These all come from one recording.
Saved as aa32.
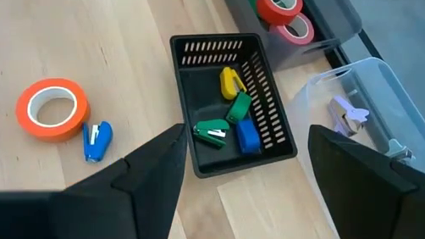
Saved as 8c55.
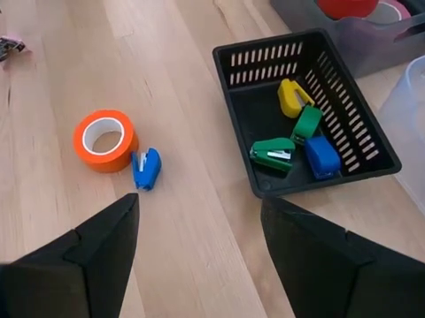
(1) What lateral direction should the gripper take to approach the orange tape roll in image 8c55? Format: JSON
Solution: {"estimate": "left"}
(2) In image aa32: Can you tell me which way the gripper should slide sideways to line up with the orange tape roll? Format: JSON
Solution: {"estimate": "left"}
